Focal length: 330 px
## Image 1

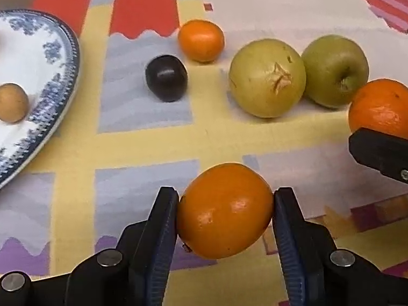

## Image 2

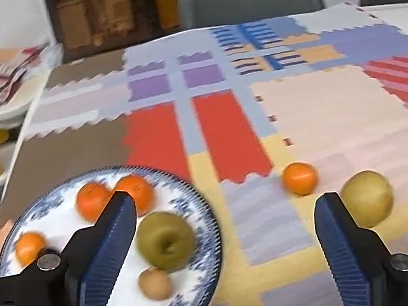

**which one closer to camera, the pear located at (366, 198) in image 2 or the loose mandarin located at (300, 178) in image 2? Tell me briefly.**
That's the pear.

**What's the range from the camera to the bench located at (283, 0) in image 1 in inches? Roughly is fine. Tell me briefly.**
About 13 inches from the camera.

